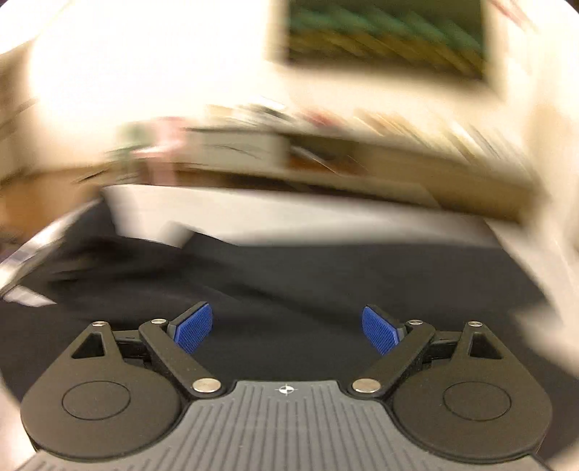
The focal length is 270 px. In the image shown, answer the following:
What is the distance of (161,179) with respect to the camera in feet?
6.07

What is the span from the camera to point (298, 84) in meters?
1.52

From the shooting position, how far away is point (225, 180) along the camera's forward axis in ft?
5.83

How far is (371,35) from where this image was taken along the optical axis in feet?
3.74

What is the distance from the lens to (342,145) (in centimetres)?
150.2

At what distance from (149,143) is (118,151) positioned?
30.7 centimetres

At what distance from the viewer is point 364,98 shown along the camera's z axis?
1446 millimetres

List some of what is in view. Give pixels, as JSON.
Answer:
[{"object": "table", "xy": [290, 214]}]

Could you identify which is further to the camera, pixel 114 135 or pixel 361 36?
pixel 114 135

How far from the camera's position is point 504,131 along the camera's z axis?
1.22 metres

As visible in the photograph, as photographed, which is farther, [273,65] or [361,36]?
[273,65]

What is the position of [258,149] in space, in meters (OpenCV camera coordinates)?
(-0.174, -0.532, 1.483)

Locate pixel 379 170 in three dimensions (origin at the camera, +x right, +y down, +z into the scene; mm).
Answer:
(471, -379, 1331)

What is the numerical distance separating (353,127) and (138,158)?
1749mm

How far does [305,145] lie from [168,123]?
119.7cm

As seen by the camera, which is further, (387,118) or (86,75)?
(86,75)

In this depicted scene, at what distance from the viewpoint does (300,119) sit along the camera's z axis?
1.49m

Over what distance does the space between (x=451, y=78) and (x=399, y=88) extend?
33.5cm
